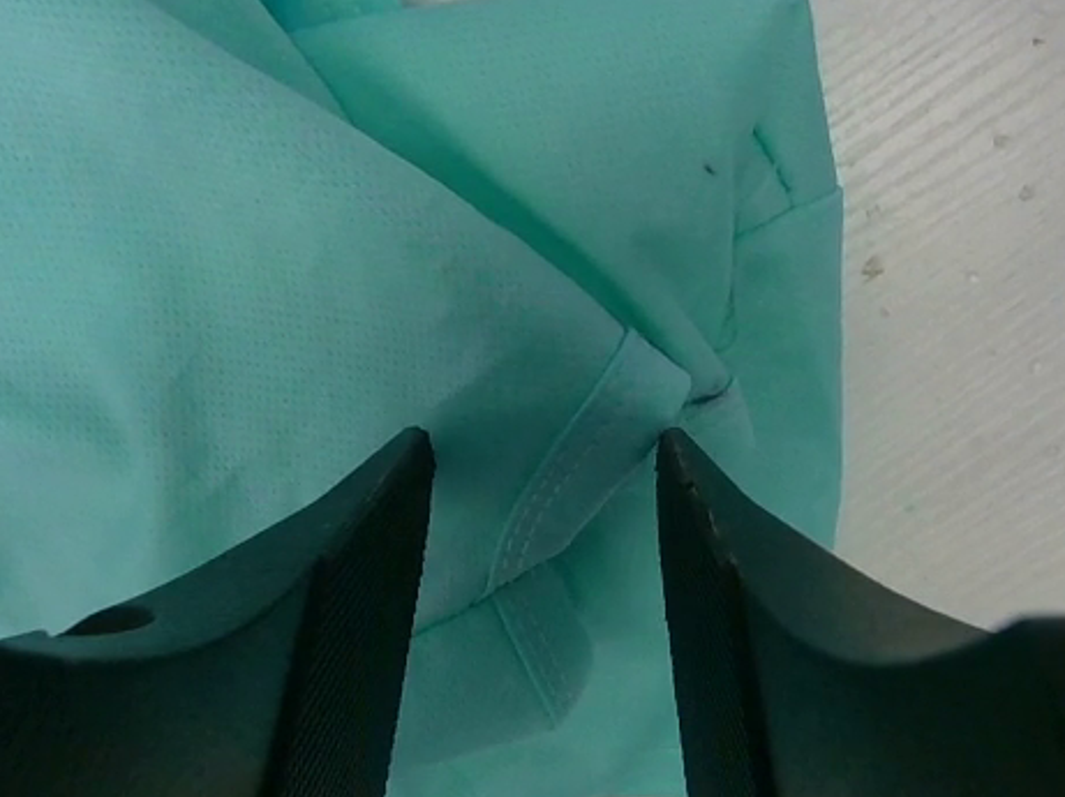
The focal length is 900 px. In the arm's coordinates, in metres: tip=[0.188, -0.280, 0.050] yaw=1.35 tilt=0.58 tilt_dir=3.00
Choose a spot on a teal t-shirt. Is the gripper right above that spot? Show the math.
Teal t-shirt: pixel (195, 215)
Where the gripper would land: (537, 476)
Gap right in the image ≈ -0.052 m
Gap up in the image ≈ 0.046 m
Image right, in the arm's axes = (cos(yaw), sin(yaw)) = (cos(1.35), sin(1.35)) = (0.219, 0.976)
Image up, in the arm's axes = (-sin(yaw), cos(yaw)) = (-0.976, 0.219)
Move = gap right × image right + gap up × image up = -0.052 × (0.219, 0.976) + 0.046 × (-0.976, 0.219) = (-0.056, -0.041) m
Goal = tip + move = (0.188, -0.280) + (-0.056, -0.041) = (0.132, -0.321) m
Distance to move = √((-0.056)² + (-0.041)²) = 0.069 m
Lined up (within 0.02 m)? 0.069 ≥ 0.02, so no
